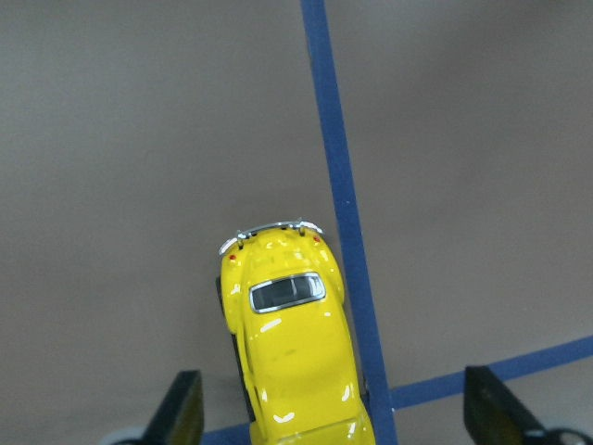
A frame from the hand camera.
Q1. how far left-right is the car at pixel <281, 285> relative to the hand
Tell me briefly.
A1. Probably 1.8cm left.

